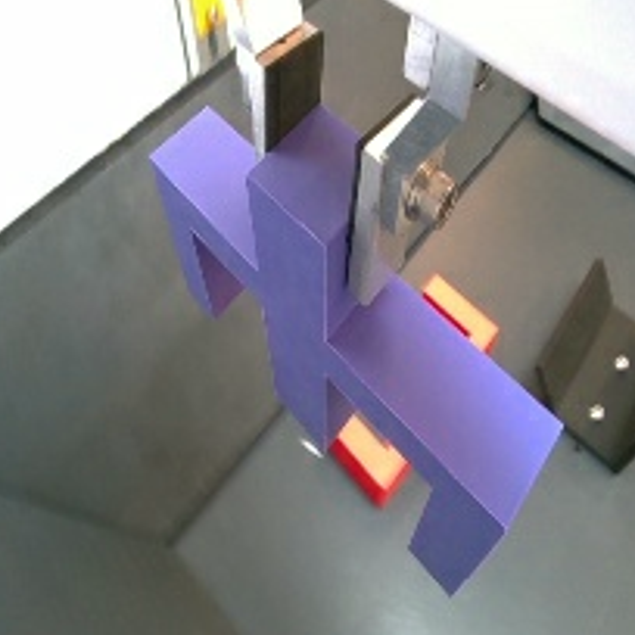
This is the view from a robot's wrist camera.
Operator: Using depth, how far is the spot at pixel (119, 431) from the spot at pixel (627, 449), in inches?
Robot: 15.3 inches.
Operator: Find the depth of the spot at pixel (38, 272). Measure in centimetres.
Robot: 32.7 centimetres.
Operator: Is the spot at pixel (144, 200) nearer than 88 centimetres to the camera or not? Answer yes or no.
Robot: Yes.
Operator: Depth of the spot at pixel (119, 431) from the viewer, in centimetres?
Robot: 34.9 centimetres.
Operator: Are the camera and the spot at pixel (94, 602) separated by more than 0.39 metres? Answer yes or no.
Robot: No.
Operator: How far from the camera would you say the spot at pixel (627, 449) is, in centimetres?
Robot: 38.7 centimetres.
